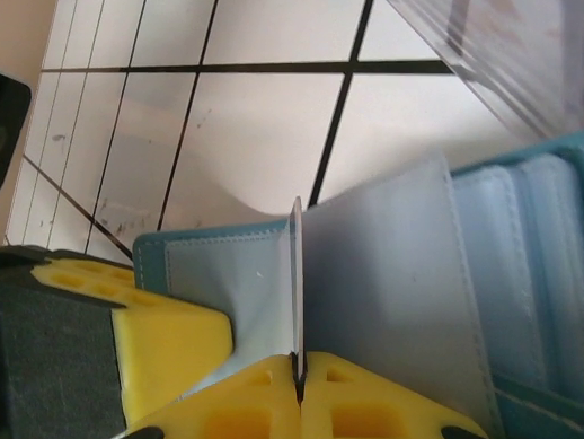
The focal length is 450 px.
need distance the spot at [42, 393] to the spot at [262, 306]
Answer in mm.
~65mm
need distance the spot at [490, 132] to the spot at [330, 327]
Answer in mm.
~59mm
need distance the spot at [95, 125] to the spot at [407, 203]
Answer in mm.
~285mm
